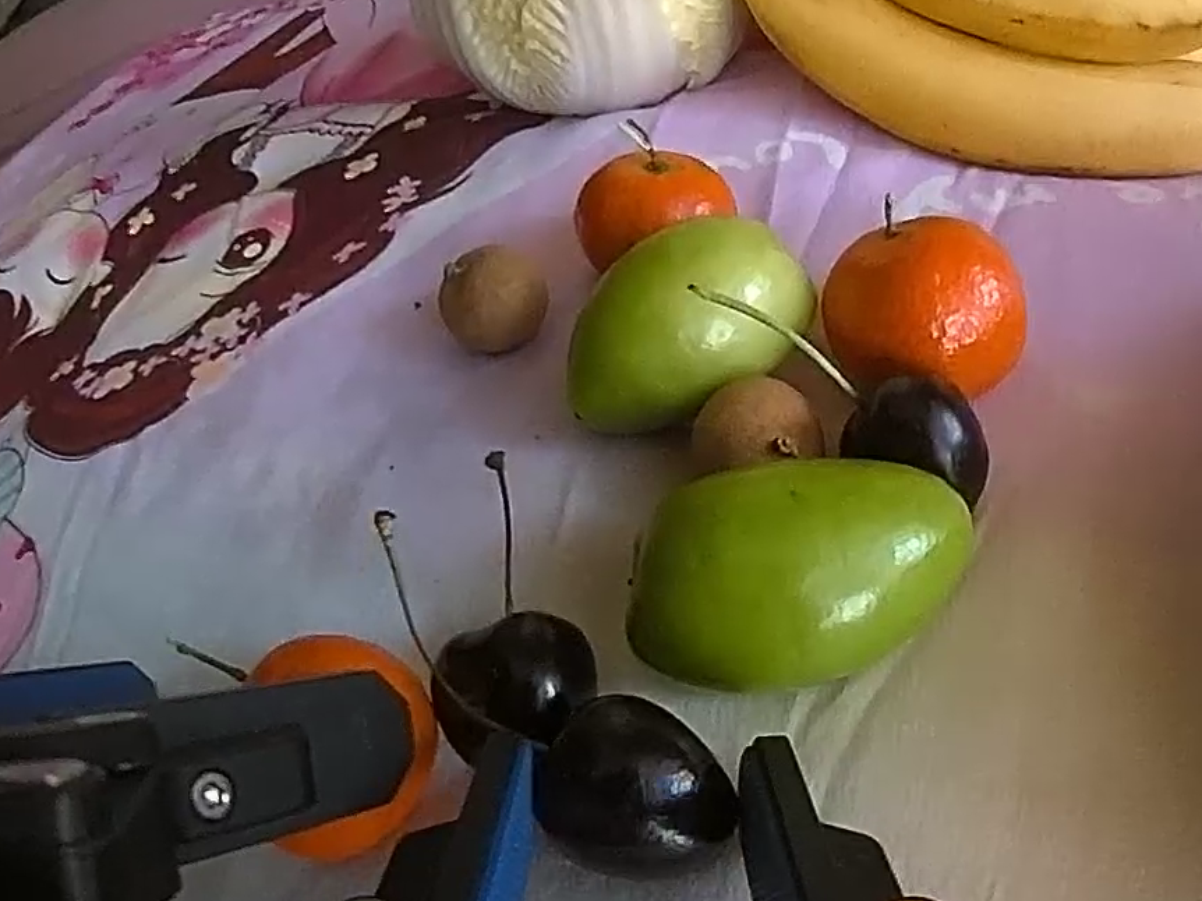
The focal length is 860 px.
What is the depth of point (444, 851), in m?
0.095
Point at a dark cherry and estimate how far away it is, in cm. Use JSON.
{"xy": [630, 792], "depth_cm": 11.2}
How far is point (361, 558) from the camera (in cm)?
17.5
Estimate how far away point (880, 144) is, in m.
0.217
